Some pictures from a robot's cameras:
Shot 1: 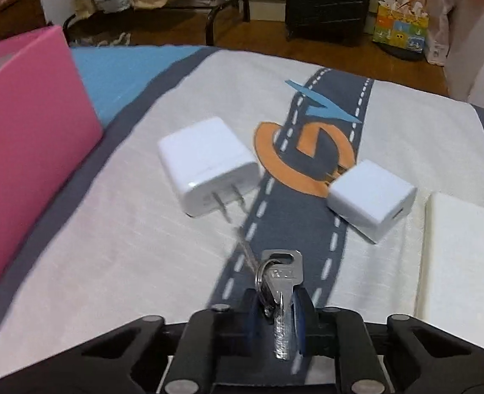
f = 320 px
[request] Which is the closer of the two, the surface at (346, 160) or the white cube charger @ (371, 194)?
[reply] white cube charger @ (371, 194)
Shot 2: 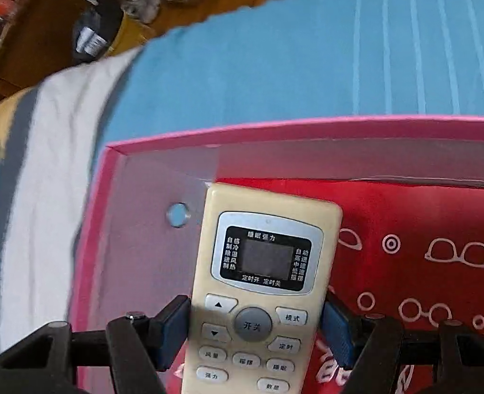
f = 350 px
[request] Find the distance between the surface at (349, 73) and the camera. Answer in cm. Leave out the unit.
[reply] 24.4
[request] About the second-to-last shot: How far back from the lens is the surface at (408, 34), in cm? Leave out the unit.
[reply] 119.3
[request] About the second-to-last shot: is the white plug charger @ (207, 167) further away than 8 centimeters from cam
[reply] Yes.
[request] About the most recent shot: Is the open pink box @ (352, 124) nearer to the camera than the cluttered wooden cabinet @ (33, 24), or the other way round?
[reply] open pink box
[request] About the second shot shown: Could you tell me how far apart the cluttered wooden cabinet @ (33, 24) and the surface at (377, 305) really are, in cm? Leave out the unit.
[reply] 113.7
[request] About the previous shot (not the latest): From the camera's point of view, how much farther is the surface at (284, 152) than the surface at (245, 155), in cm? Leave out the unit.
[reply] 3.2
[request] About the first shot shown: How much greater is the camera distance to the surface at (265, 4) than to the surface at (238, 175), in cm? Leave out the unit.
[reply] 121.3
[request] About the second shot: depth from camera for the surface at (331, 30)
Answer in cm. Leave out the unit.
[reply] 26.5
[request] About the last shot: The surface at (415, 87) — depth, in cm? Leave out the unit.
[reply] 21.0
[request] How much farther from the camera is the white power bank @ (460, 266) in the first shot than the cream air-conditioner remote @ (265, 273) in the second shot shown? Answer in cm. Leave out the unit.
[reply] 2.4
